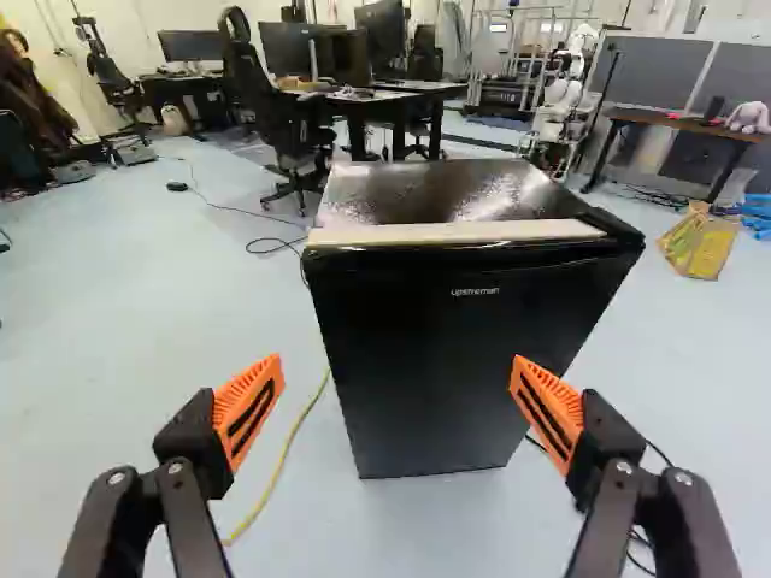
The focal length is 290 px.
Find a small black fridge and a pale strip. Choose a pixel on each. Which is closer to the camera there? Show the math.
Small black fridge: at (451, 372), depth ≈ 54.6 cm
Pale strip: at (458, 231), depth ≈ 41.4 cm
Compare the depths: 41.4 < 54.6
Answer: pale strip
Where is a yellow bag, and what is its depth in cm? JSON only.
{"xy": [701, 241], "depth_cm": 167.6}
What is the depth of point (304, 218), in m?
2.267
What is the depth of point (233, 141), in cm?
430.4
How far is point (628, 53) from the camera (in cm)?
221.3
